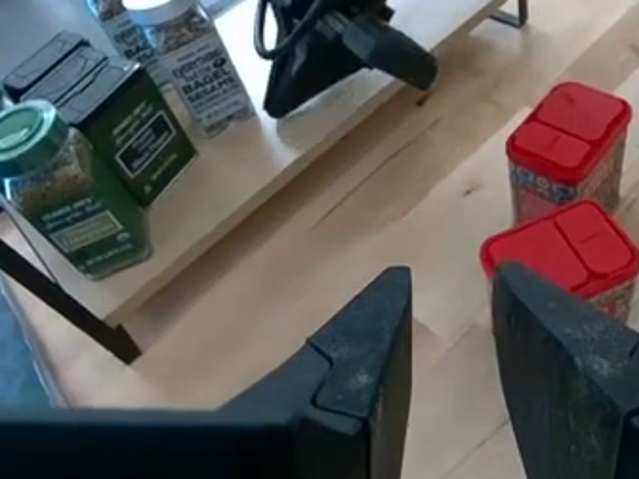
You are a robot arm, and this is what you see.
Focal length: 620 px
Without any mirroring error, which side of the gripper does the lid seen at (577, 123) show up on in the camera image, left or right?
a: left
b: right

b

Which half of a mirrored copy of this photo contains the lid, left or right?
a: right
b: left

b

